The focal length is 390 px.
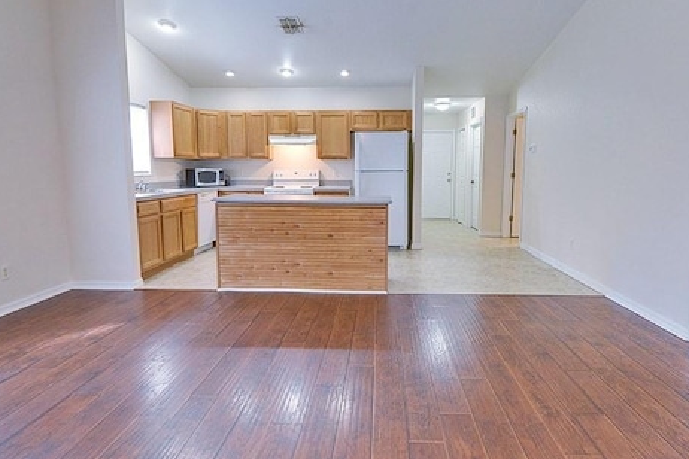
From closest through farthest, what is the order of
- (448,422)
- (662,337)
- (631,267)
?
(448,422), (662,337), (631,267)

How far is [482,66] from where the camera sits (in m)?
5.34

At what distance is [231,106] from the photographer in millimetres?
6487

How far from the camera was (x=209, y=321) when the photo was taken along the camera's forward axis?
315 cm

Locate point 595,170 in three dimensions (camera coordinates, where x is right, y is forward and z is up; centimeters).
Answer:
(253, 370, 60)

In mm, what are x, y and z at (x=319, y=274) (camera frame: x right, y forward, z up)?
(-222, 3757, -423)

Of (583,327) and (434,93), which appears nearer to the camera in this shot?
(583,327)

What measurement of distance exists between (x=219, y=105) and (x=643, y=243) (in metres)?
6.11

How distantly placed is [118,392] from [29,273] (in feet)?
7.10

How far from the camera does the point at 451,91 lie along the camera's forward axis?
20.6 feet

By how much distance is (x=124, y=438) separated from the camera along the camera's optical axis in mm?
1831

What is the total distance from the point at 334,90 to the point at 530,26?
3.06 metres

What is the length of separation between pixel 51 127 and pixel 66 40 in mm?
820

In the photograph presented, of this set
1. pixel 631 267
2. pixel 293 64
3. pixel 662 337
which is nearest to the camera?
pixel 662 337

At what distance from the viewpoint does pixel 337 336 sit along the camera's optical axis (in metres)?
2.82

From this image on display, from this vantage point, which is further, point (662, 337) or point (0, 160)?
point (0, 160)

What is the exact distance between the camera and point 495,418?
6.16ft

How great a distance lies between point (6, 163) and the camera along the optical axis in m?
3.32

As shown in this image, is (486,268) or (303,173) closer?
(486,268)

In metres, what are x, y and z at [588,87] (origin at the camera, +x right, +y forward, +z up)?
(2.56, 3.81, 1.50)

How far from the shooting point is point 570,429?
5.84ft

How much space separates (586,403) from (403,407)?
0.95m

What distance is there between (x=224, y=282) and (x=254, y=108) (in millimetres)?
3622
